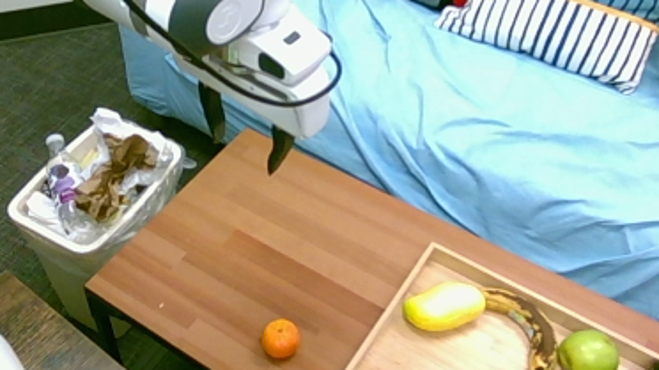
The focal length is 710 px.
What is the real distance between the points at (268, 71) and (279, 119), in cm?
7.6
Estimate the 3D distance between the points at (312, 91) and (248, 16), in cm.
13.0
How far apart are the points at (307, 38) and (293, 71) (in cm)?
4.7
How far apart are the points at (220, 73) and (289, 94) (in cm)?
9.6
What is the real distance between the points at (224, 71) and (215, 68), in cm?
1.3
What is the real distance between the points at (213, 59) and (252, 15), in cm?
5.2
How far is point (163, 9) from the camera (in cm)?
60.2
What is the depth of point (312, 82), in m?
0.73
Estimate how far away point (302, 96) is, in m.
0.72
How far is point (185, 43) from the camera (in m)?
0.61
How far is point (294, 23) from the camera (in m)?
0.73
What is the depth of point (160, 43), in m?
0.63
